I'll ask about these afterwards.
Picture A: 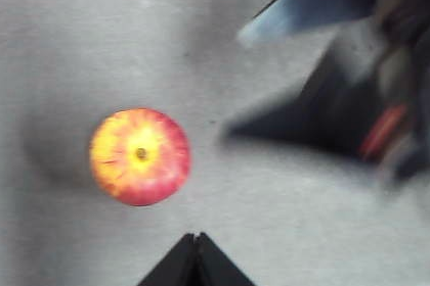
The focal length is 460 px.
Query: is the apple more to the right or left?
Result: Left.
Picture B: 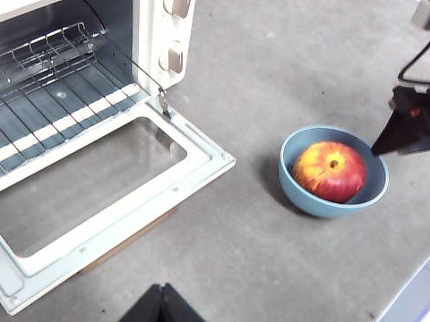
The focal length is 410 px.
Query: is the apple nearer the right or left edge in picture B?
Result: Right.
